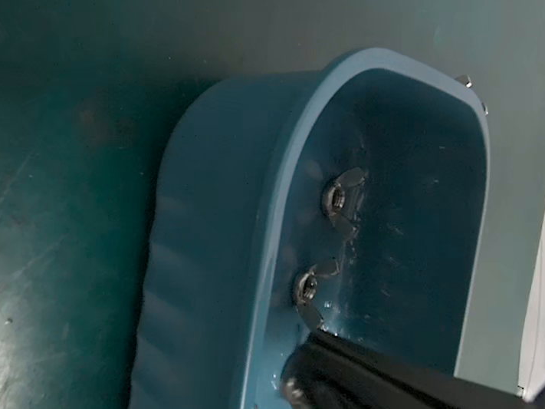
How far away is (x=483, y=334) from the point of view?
522mm

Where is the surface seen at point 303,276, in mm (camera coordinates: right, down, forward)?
(14, 32, 247)

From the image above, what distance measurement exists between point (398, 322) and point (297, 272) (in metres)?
0.063

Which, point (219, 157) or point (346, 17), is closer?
point (219, 157)

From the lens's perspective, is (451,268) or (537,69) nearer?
(451,268)

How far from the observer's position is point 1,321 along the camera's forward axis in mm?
142

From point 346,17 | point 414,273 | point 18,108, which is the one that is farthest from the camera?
point 414,273

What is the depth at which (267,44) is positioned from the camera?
0.207m

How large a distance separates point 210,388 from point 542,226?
0.656 metres

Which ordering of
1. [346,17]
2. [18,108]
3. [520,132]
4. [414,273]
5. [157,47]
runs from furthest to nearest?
[520,132] > [414,273] > [346,17] > [157,47] > [18,108]

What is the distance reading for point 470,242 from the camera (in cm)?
25.1

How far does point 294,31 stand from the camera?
219 mm

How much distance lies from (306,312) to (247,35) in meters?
0.127

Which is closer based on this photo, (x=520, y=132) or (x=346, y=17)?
(x=346, y=17)

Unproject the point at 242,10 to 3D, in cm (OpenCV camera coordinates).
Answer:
(-1.2, -6.9, 19.3)

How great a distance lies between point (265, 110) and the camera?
142 millimetres

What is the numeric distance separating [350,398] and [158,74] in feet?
0.434

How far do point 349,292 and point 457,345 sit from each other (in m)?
0.057

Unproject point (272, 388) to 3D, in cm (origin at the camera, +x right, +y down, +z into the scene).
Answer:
(-0.1, 8.2, 24.7)

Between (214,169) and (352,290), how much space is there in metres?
0.155

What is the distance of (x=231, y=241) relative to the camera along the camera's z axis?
0.138 metres

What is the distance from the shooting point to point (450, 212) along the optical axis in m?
0.255

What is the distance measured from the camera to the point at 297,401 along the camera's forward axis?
0.245m
